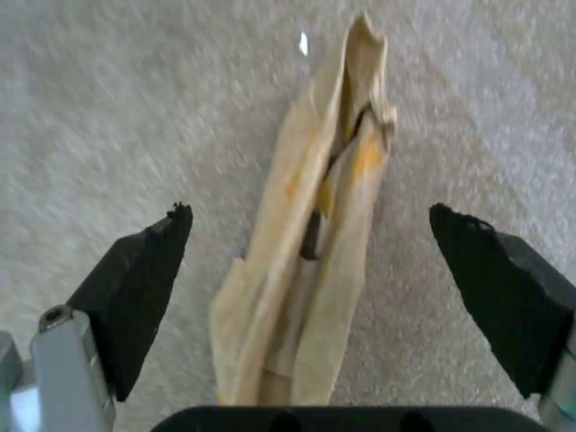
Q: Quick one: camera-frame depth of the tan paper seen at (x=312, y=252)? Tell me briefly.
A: Estimated at 7 in.
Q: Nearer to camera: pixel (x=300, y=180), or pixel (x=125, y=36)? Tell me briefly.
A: Pixel (x=300, y=180).
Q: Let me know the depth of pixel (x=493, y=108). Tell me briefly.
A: 9 in, roughly.
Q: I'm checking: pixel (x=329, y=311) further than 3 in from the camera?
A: Yes
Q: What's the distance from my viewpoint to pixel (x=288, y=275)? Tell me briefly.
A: About 6 in.
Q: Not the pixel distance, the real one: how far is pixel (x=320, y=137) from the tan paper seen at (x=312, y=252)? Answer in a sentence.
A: My estimate is 2 in.
